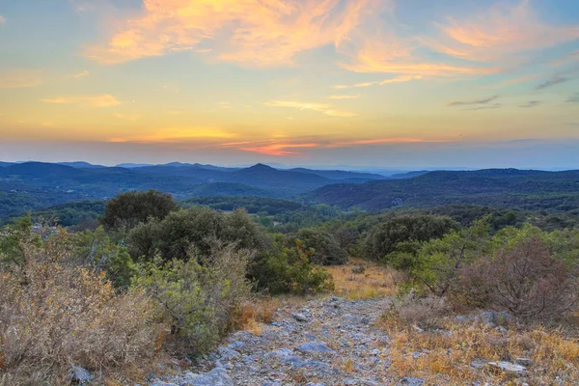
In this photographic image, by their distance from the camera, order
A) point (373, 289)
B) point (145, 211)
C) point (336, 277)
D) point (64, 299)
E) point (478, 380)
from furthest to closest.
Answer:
point (145, 211) → point (336, 277) → point (373, 289) → point (478, 380) → point (64, 299)

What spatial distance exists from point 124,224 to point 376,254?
23.1m

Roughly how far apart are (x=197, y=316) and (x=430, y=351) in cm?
438

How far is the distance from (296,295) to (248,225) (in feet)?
13.1

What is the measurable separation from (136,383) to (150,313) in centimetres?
120

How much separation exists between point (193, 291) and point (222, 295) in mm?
681

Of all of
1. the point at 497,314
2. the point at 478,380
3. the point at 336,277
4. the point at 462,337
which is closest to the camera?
the point at 478,380

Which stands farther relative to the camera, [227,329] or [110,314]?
[227,329]

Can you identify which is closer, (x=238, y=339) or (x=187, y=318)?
(x=187, y=318)

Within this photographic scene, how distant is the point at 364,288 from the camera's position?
13805 millimetres

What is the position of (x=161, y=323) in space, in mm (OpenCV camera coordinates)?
(-2293, 2345, 5477)

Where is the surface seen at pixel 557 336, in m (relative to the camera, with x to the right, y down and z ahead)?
(5.39, 2.88, 6.14)

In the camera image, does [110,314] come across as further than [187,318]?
No

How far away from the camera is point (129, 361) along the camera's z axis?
4254mm

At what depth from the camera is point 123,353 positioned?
4.20 meters

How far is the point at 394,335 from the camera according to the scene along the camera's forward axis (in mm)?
6785

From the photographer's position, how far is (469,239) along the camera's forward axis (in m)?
10.3

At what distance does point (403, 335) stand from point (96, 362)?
18.8 ft

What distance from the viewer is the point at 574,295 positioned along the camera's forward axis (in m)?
6.94

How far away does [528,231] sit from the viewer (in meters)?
10.4

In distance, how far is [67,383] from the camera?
354cm

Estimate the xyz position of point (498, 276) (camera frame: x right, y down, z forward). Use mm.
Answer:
(5124, 2047, 7488)

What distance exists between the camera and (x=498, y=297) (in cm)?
762
